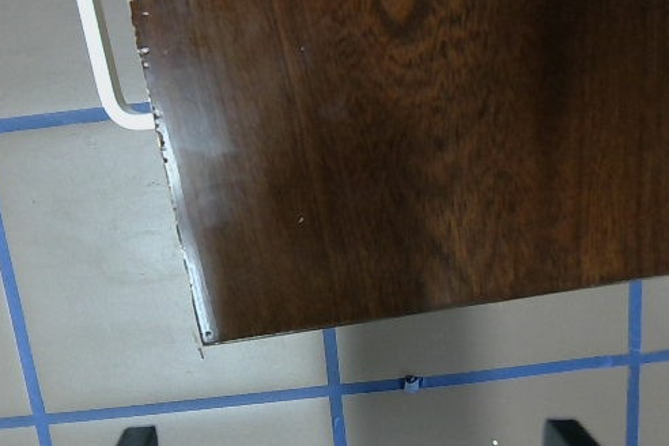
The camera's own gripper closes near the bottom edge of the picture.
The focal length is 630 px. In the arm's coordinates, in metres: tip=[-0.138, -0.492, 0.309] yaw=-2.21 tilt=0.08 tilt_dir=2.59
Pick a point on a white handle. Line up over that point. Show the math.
White handle: pixel (120, 112)
Where the gripper would land: (326, 300)
Offset right in the image ≈ -0.094 m
Offset up in the image ≈ 0.077 m
Image right, in the arm's axes = (cos(yaw), sin(yaw)) = (cos(-2.21), sin(-2.21)) = (-0.597, -0.803)
Image up, in the arm's axes = (-sin(yaw), cos(yaw)) = (0.803, -0.597)
Move = offset right · image right + offset up · image up = -0.094 · (-0.597, -0.803) + 0.077 · (0.803, -0.597) = (0.118, 0.030) m
Target = tip + move = (-0.138, -0.492) + (0.118, 0.030) = (-0.020, -0.462) m
Distance to move = √(0.118² + 0.030²) = 0.122 m
Already lined up (within 0.02 m)? 0.122 ≥ 0.02, so no
